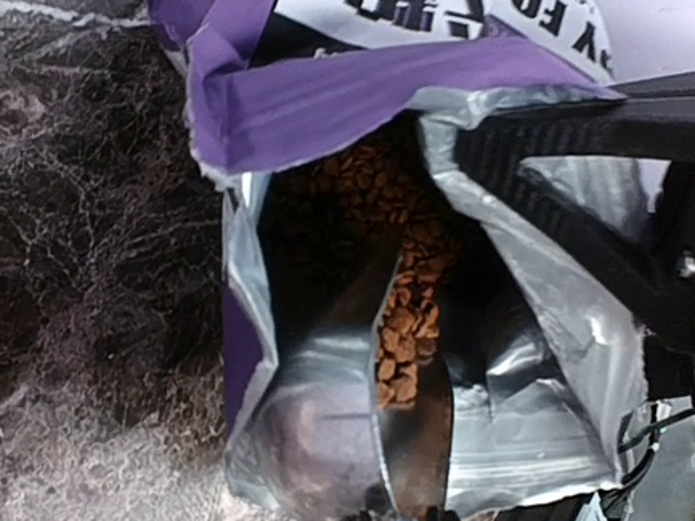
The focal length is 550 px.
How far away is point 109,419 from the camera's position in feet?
0.599

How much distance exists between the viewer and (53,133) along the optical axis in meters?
0.190

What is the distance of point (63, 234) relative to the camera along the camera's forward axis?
186mm

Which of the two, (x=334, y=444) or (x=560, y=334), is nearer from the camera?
(x=334, y=444)

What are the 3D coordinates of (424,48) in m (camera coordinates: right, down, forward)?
(0.014, -0.040, 0.098)

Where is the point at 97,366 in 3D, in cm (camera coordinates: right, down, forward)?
(-9.1, 3.9, 18.4)

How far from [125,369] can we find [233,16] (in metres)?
0.131

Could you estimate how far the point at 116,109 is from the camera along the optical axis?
21.0 centimetres

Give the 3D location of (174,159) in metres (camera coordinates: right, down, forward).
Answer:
(-0.074, -0.042, 0.225)

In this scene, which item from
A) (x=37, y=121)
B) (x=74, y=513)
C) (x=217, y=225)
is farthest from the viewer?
(x=217, y=225)

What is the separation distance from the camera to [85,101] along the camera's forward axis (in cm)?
20.1

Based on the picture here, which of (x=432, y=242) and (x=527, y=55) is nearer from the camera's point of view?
(x=527, y=55)

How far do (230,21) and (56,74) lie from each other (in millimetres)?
112

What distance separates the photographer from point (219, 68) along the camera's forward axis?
0.109 metres

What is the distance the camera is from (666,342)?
4.94 inches

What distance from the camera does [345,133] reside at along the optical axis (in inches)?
3.41

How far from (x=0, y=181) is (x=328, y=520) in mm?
163

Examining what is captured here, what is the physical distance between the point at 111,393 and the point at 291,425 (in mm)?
114

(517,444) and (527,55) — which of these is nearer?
(527,55)

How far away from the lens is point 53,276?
181 mm

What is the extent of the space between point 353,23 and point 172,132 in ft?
0.391

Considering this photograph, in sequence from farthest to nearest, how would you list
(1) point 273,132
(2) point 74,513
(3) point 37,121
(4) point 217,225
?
1. (4) point 217,225
2. (3) point 37,121
3. (2) point 74,513
4. (1) point 273,132

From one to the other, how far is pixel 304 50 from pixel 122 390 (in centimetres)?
13.6
